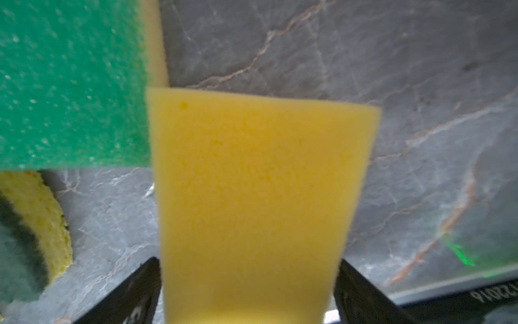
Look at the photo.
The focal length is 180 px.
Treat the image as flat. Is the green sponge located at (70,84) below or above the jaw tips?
above
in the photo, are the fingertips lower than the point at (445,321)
no
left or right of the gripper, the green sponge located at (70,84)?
left
